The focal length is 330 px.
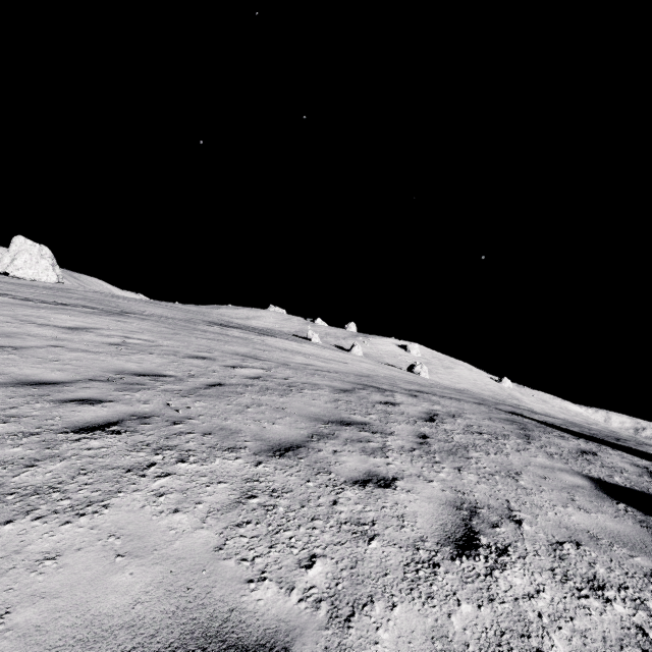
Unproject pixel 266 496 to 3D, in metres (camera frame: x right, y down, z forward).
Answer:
(-0.55, 1.59, 3.03)

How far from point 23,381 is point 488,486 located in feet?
22.7

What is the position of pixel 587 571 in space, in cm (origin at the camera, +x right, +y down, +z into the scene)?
(224, 210, 279)

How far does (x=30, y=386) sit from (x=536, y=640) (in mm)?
6499

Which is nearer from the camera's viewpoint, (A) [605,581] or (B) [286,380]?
(A) [605,581]

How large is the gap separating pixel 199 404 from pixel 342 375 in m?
6.32

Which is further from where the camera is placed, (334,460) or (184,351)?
(184,351)

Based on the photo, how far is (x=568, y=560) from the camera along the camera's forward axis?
113 inches

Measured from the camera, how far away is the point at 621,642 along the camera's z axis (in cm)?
218

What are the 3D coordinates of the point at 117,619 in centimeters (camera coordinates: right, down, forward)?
(-114, 160, 178)

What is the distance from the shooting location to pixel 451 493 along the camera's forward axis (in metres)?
3.74

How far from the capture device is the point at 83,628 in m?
1.71

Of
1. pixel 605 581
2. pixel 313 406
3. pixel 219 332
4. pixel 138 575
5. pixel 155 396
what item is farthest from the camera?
pixel 219 332

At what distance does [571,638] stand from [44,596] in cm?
325

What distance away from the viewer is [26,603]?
1779 millimetres

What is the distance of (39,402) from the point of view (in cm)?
430

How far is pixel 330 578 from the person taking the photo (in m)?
2.28

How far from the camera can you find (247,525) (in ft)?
8.64

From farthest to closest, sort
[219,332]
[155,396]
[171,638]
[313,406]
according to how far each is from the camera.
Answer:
[219,332], [313,406], [155,396], [171,638]

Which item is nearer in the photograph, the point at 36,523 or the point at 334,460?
the point at 36,523

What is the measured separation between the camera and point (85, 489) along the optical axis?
2732 millimetres

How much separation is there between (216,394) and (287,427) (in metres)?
1.83

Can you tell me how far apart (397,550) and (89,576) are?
2.15 m
